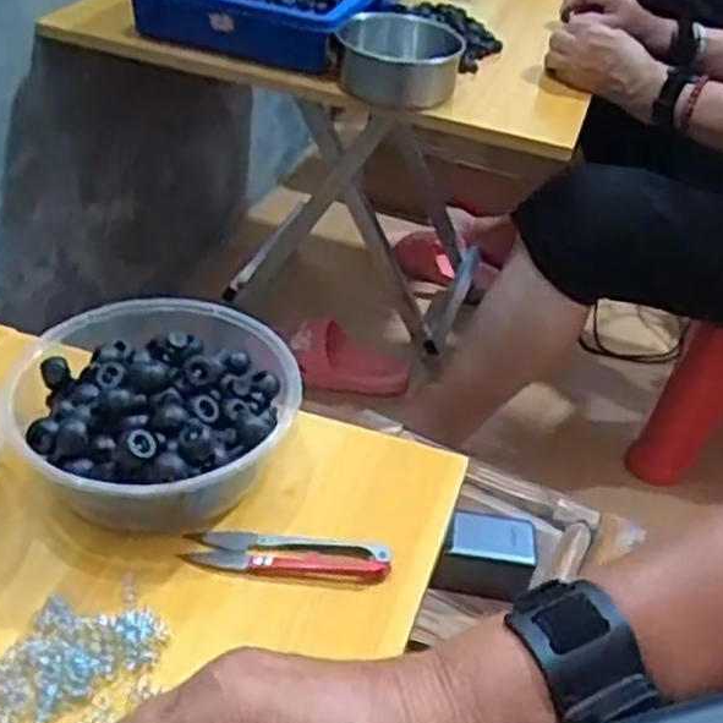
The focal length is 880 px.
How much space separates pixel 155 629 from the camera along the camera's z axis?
1.327 ft

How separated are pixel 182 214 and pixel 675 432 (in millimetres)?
770

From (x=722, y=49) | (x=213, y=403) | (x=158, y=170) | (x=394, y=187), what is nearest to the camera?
(x=213, y=403)

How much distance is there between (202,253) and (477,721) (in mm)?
1173

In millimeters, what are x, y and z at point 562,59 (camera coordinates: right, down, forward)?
(221, -333, 958)

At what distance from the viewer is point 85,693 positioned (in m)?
0.384

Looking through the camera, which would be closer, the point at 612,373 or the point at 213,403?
the point at 213,403

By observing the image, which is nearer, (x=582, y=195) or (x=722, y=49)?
(x=582, y=195)

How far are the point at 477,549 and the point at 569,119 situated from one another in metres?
0.517

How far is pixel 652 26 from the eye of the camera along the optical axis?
1100mm

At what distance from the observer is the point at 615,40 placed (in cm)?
90.6

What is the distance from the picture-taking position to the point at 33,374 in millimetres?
472

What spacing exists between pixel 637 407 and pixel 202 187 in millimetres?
741

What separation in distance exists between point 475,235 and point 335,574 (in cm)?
113.1

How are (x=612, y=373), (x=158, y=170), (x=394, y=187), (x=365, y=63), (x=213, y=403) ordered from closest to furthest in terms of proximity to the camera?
(x=213, y=403) → (x=365, y=63) → (x=158, y=170) → (x=612, y=373) → (x=394, y=187)

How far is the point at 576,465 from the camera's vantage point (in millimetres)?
1223

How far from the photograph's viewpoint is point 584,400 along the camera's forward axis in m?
1.327

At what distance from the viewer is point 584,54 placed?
3.049 ft

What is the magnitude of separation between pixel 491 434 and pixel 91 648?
2.836 ft

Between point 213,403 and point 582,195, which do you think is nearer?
point 213,403

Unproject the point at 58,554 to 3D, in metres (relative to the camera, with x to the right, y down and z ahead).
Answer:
(-0.147, 0.094, 0.442)

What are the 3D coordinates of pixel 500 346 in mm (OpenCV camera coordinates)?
(173, -18, 1083)

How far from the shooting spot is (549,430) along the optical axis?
125.9 cm
